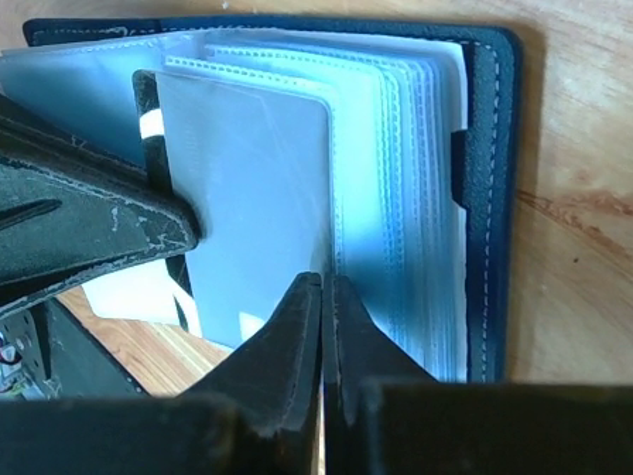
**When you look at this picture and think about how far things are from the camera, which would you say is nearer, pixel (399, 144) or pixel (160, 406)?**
Pixel (160, 406) is closest.

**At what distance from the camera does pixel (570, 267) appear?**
0.117 metres or so.

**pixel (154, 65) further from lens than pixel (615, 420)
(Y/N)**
Y

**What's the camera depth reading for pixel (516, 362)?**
It's about 0.136 metres away.

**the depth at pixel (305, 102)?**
0.130 metres, roughly.

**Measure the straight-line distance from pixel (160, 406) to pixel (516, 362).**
About 0.117 metres, straight-line.

